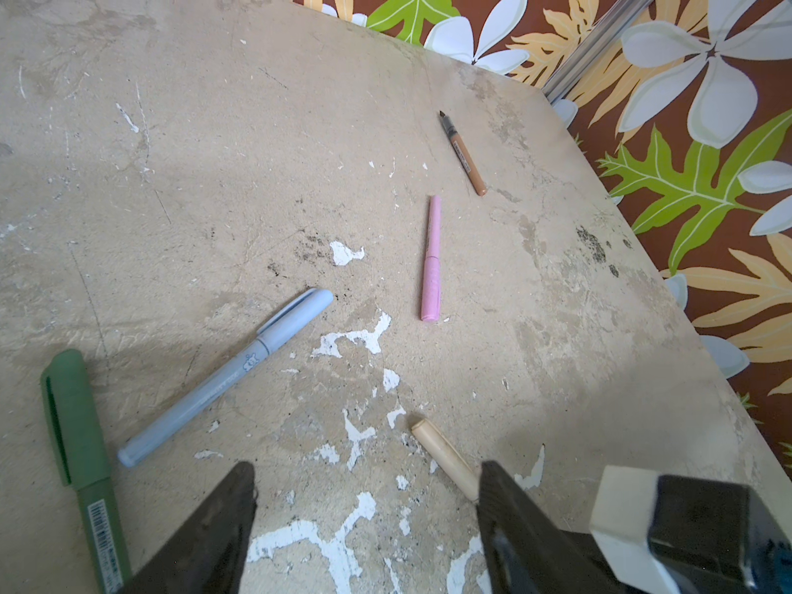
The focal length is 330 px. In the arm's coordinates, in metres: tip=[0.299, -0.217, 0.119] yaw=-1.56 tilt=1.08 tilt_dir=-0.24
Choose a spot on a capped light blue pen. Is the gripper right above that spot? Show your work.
Capped light blue pen: pixel (224, 377)
Where the gripper would land: (279, 501)
Gap right in the image: about -0.039 m
Gap up in the image: about 0.053 m
Image right, in the arm's axes = (cos(yaw), sin(yaw)) = (cos(-1.56), sin(-1.56)) = (0.011, -1.000)
Image up, in the arm's axes = (-sin(yaw), cos(yaw)) = (1.000, 0.011)
Move = gap right * image right + gap up * image up = -0.039 * (0.011, -1.000) + 0.053 * (1.000, 0.011) = (0.053, 0.040) m
Goal = tip + move = (0.299, -0.217) + (0.053, 0.040) = (0.352, -0.177) m
Distance to move = sqrt(0.053^2 + 0.040^2) = 0.066 m
Lined up (within 0.02 m)? 0.066 >= 0.02, so no
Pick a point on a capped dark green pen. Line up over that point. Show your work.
Capped dark green pen: pixel (79, 452)
Where the gripper would land: (279, 501)
Gap right in the image: about -0.091 m
Gap up in the image: about 0.016 m
Image right, in the arm's axes = (cos(yaw), sin(yaw)) = (cos(-1.56), sin(-1.56)) = (0.011, -1.000)
Image up, in the arm's axes = (-sin(yaw), cos(yaw)) = (1.000, 0.011)
Move = gap right * image right + gap up * image up = -0.091 * (0.011, -1.000) + 0.016 * (1.000, 0.011) = (0.015, 0.091) m
Goal = tip + move = (0.299, -0.217) + (0.015, 0.091) = (0.314, -0.126) m
Distance to move = sqrt(0.015^2 + 0.091^2) = 0.092 m
Lined up already (within 0.02 m)? 0.092 >= 0.02, so no
